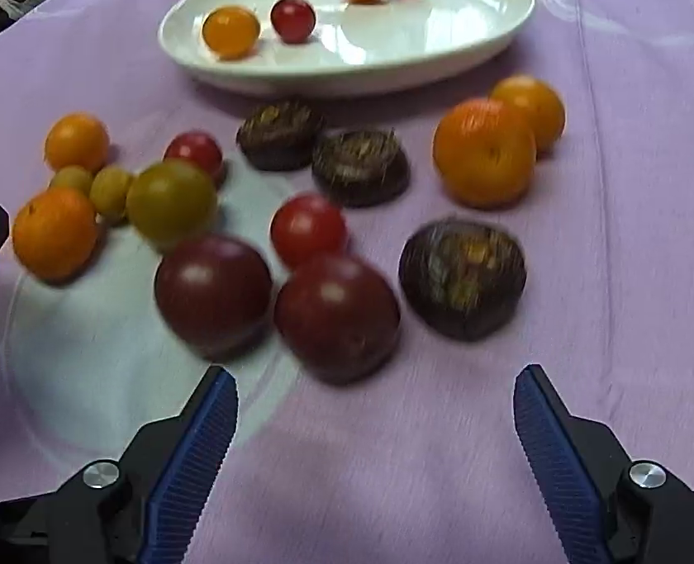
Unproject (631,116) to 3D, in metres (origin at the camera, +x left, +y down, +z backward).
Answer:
(-0.153, -0.088, -0.233)

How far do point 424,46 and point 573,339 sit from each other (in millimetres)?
213

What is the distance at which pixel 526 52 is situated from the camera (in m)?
0.284

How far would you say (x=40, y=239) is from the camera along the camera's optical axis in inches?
7.51

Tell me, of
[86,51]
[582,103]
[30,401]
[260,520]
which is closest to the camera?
[260,520]

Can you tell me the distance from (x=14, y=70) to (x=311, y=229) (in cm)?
41.1

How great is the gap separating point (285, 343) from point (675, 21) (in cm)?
36.9

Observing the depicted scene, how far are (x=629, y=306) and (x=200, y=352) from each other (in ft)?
0.510

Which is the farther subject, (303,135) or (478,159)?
(303,135)

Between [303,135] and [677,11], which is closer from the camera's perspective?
[303,135]

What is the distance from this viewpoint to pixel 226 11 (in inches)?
11.28

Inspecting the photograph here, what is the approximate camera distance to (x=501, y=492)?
0.136 meters

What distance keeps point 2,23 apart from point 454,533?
1.902m

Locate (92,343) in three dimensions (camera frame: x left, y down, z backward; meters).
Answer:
(0.103, 0.026, -0.188)

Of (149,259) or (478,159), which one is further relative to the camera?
(149,259)

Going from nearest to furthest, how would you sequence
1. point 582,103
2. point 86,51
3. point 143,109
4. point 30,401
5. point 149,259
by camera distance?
point 30,401
point 149,259
point 582,103
point 143,109
point 86,51

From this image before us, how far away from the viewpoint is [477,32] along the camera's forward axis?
29.5 cm

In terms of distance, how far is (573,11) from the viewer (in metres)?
0.310

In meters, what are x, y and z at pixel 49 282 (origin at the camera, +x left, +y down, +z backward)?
(0.141, 0.003, -0.212)

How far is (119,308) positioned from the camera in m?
0.199

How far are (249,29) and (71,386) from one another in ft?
0.767

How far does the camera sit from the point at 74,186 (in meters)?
0.230

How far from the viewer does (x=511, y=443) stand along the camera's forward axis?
0.145 metres
